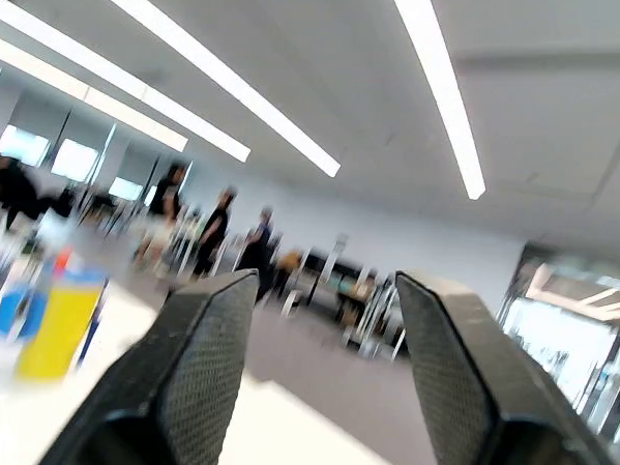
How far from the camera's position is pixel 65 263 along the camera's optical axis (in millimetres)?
501

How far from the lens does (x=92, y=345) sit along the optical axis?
661 millimetres

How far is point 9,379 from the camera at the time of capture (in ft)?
1.569

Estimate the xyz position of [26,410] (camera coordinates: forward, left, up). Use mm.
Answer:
(430, 396, -249)

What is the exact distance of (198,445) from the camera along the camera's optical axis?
61 millimetres

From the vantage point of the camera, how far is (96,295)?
0.519 m

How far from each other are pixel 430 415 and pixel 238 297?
56 millimetres

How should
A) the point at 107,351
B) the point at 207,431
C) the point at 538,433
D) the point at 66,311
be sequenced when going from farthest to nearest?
the point at 107,351 > the point at 66,311 > the point at 207,431 > the point at 538,433

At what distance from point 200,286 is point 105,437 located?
37mm

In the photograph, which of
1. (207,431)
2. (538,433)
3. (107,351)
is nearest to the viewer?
(538,433)

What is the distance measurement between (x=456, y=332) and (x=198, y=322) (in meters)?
0.053

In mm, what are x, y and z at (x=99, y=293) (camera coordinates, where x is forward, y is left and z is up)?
(525, 345, -101)

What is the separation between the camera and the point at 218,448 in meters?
0.069

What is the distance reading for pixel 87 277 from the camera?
50.6 cm

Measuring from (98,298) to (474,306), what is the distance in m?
0.609

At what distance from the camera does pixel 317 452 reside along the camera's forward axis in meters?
0.548

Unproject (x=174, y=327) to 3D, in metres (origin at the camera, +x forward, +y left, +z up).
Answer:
(0.065, 0.028, -0.020)

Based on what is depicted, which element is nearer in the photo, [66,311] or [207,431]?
[207,431]

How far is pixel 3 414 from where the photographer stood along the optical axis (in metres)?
0.409

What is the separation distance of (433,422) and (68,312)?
591mm

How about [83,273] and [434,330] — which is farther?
[83,273]

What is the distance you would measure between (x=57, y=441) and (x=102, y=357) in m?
0.728
